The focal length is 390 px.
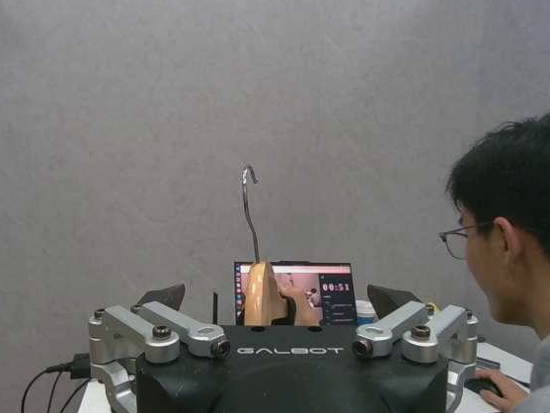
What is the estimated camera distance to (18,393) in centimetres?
100.6

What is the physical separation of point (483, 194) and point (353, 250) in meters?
0.829

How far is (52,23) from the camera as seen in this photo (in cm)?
101.1

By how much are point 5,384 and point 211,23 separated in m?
1.169

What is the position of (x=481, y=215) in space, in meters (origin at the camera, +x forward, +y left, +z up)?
(0.499, -0.261, -0.012)

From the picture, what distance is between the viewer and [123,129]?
107.5 centimetres

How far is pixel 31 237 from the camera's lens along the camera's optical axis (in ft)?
3.320

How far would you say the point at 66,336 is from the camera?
1.046m

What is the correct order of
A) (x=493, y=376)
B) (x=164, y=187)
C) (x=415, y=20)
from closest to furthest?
(x=493, y=376) → (x=164, y=187) → (x=415, y=20)

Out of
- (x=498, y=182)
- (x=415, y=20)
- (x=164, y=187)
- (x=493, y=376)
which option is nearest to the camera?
(x=498, y=182)

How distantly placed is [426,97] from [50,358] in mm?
1441

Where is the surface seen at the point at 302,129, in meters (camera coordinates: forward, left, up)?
(1.237, -0.087, 0.245)

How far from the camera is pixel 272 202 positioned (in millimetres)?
1213

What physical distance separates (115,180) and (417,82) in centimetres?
105.3

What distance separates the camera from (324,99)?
1.257 metres

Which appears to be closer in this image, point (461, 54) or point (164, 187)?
point (164, 187)

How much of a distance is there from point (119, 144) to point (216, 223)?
35.9cm

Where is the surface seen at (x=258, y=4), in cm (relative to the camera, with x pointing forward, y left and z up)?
(118.0, 5.2, 62.4)

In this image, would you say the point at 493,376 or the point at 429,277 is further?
the point at 429,277

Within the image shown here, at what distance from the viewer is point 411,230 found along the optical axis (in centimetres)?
137.2

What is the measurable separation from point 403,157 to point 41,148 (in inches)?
44.35

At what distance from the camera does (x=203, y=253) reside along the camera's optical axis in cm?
115.4

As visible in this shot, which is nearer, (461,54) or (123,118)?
(123,118)
